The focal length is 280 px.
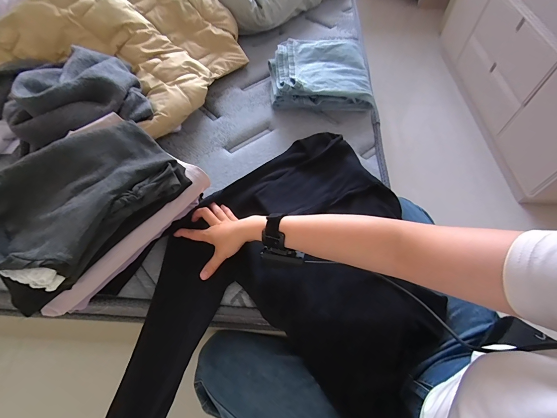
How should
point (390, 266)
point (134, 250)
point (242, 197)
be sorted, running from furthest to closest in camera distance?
1. point (242, 197)
2. point (134, 250)
3. point (390, 266)

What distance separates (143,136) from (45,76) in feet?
0.86

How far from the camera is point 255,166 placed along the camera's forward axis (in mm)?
608

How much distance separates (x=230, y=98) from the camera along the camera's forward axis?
74.0cm

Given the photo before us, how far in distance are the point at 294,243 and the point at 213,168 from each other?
303mm

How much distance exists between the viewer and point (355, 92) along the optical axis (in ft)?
2.22

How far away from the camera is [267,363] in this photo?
1.530ft

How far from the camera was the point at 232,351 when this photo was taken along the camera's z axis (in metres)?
0.47

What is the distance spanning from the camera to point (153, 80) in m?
0.66

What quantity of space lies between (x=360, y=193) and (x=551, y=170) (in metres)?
0.96

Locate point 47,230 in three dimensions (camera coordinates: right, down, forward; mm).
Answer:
(-304, 28, 369)

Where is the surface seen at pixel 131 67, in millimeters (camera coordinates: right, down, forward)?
(-354, -339, 672)

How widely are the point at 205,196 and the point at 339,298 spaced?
323 mm

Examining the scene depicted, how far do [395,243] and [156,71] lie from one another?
0.66 metres

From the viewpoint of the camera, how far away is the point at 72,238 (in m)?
0.35

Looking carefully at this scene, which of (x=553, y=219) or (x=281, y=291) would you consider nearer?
(x=281, y=291)

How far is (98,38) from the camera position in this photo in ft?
2.18

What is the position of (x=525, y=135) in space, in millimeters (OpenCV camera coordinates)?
(920, -275, 1040)

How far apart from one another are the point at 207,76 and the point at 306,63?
26.2 centimetres

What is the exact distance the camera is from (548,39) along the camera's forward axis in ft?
3.64

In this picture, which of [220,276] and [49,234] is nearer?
[49,234]

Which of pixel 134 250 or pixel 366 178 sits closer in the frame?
pixel 134 250

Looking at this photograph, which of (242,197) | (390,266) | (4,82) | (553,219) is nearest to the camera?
(390,266)
